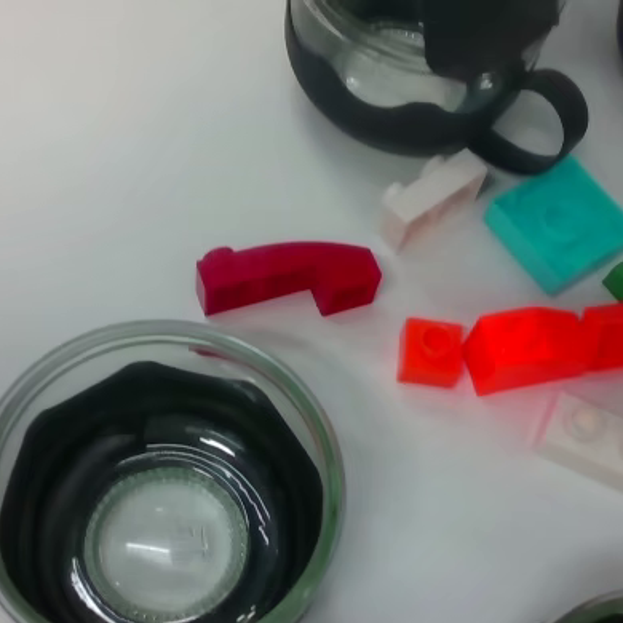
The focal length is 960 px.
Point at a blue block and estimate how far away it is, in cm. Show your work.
Location: (558, 222)
Edges: (517, 260), (601, 188)
Size in pixels = √((601 − 517)² + (260 − 188)²) = 111 px
Actual size ≈ 3.2 cm
Depth = focal length × actual size / size in pixels = 960 × 3.2 / 111 = 27.7 cm
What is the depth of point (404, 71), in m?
0.249
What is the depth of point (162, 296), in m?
0.265
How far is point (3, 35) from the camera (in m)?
0.294
